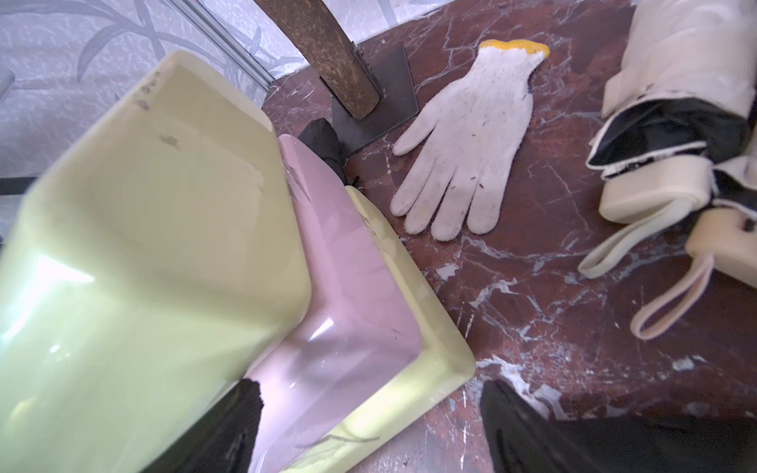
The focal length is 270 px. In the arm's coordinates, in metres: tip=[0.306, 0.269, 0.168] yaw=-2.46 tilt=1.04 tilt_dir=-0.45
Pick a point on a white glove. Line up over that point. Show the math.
White glove: at (477, 115)
Where the gripper would land: (463, 382)
Error right in the picture ≈ 0.032 m
Error up in the picture ≈ 0.244 m
Picture right, in the arm's axes = (cos(yaw), sin(yaw)) = (cos(-2.46), sin(-2.46)) = (-0.777, -0.630)
Picture up, in the arm's axes = (-sin(yaw), cos(yaw)) = (0.630, -0.777)
Move = error right × picture right + error up × picture up = 0.032 × (-0.777, -0.630) + 0.244 × (0.630, -0.777) = (0.129, -0.210) m
Goal = tip + move = (0.306, 0.269) + (0.129, -0.210) = (0.435, 0.059) m
Length of the move = √(0.129² + (-0.210)²) = 0.246 m
Lined up already (within 0.02 m)? 0.246 ≥ 0.02, so no
